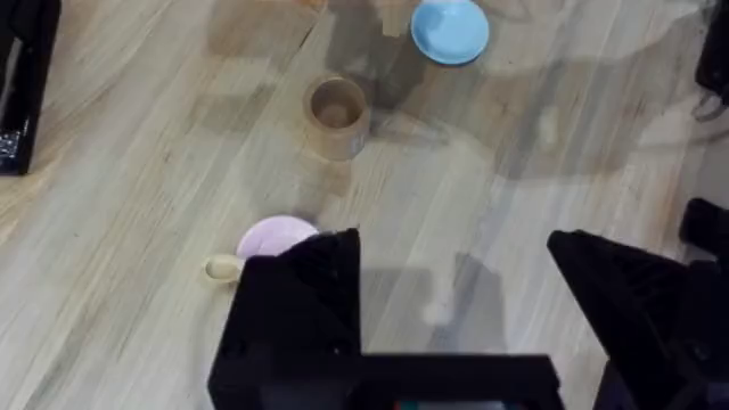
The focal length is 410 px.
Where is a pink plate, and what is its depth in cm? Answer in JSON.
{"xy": [281, 231], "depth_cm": 36.2}
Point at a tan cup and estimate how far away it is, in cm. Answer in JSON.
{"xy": [335, 100], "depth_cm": 36.6}
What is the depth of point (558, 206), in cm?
39.3
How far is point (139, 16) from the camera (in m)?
0.410
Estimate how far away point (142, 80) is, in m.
0.395
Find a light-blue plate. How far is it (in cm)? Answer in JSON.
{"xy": [449, 23], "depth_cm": 42.3}
